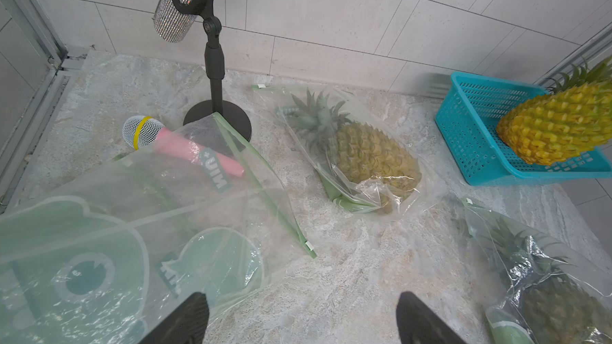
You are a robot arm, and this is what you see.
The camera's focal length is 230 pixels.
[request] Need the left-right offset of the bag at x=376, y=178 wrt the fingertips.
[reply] 98 millimetres right
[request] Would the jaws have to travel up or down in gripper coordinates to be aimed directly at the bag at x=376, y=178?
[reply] down
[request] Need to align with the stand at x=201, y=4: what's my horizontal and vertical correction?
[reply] 111 millimetres left, 125 millimetres up
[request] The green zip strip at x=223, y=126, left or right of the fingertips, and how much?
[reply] 129 millimetres left
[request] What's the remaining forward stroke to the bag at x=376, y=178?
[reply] approx. 210 millimetres
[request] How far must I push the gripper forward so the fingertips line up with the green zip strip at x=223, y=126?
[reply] approx. 293 millimetres
